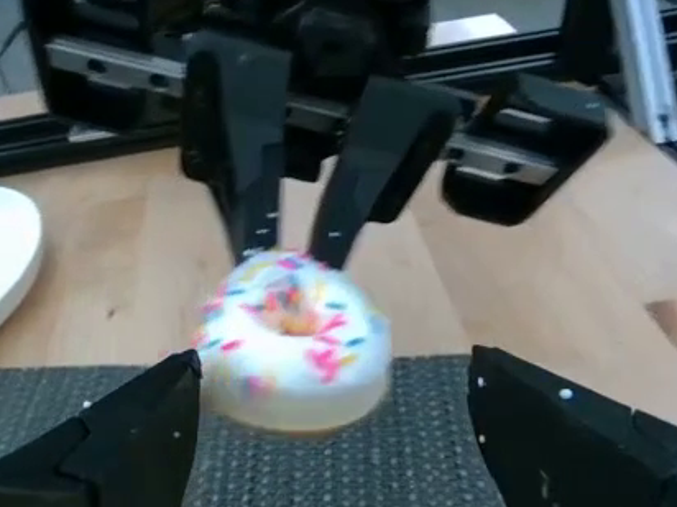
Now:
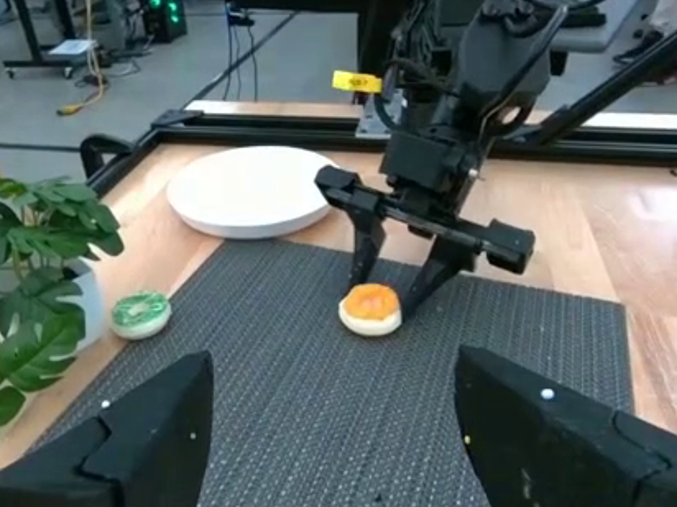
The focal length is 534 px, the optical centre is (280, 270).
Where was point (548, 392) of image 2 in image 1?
on the gripper
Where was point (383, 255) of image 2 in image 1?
[111, 366]
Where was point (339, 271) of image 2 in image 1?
[35, 427]
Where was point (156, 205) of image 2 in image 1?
out of view
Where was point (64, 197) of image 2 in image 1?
out of view
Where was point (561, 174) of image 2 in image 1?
hidden
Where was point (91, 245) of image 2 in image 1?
out of view
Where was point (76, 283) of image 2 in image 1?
out of view
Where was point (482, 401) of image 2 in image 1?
on the gripper
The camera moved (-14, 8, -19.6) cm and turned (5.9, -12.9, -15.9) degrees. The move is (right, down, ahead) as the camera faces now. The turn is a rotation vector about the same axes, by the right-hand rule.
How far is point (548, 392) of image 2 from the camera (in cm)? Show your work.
Same point in image 1: it moves with the camera, so can't triangulate
Depth by eye: about 8.1 cm
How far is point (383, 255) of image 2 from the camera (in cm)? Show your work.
Same point in image 1: (111, 366)
Lens distortion: small
Corrected for the turn = (111, 366) rotated by (-5.9, 12.9, 15.9) degrees = (207, 385)
Disparity in x = 207 - 383 = -176 px
Pixels from centre = 207 - 280 = -73 px
Depth = (focal length * move right - pixels from centre * move ahead) / disparity = (534 * (-14) - (-73) * (-19.6)) / (-176) = (-7476 - 1430.8) / (-176) = -8906.8 / (-176) = 50.6 cm
